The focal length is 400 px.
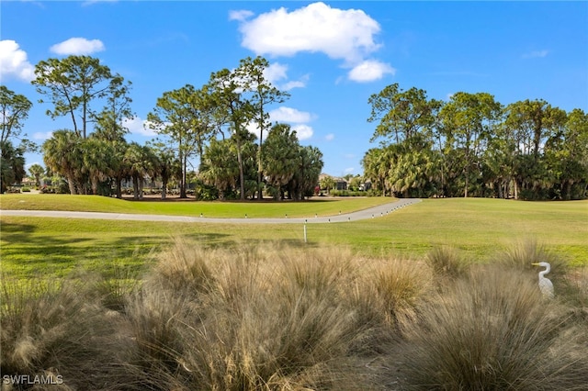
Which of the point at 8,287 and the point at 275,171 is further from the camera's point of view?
the point at 275,171

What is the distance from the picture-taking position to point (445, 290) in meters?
4.60

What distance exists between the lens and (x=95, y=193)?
44.4 m

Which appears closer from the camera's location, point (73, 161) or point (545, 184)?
point (73, 161)

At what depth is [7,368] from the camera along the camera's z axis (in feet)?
9.31

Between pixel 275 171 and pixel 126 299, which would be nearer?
pixel 126 299

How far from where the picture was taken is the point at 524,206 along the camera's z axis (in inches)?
1471

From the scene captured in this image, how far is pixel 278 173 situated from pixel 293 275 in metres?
44.4

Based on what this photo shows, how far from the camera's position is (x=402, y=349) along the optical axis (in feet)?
11.4

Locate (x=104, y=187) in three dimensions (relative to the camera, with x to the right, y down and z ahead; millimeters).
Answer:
(-22596, -930, 47625)

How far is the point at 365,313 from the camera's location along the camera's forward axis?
4289 mm

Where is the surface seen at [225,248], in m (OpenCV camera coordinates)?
(-1.62, 1.25, 9.48)

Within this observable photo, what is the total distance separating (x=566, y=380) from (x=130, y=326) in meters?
3.46

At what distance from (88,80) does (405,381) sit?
59.0m

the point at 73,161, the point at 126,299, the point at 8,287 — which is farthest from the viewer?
the point at 73,161

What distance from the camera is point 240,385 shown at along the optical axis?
2.65 metres

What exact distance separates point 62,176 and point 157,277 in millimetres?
52153

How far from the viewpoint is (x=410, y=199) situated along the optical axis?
4816 cm

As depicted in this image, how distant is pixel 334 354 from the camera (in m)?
3.05

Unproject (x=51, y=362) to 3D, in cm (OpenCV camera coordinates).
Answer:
(-182, 125, 301)

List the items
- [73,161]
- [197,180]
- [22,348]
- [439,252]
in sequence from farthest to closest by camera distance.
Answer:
[197,180], [73,161], [439,252], [22,348]

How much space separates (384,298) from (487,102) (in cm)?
6170

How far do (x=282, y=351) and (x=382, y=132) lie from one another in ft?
197
